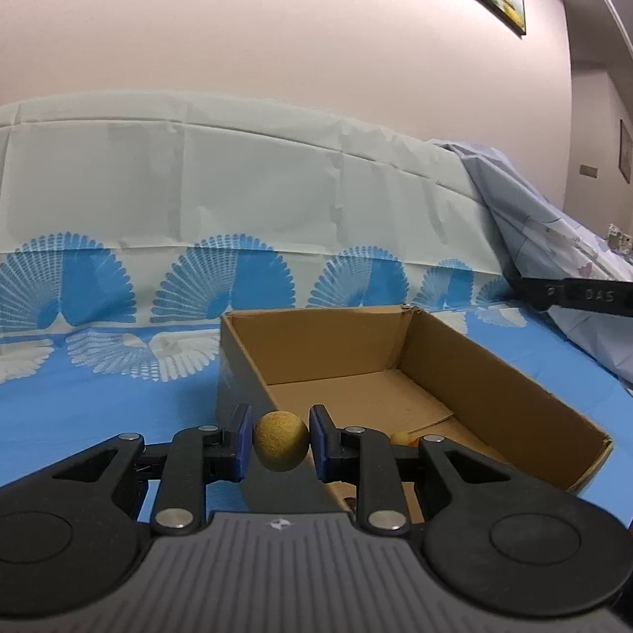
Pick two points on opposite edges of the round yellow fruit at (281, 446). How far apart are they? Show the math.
True size: about 2.5 cm
Endpoints: (281, 410), (281, 472)
Size in the image = 472 - 410 = 62 px
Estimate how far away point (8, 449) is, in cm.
30.5
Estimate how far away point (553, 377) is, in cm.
60.7
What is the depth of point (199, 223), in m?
0.594
